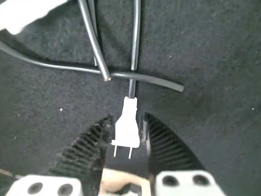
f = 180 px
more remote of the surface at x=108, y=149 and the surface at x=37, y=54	The surface at x=108, y=149
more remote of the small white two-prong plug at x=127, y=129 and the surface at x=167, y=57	The small white two-prong plug at x=127, y=129
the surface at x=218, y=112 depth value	143 millimetres
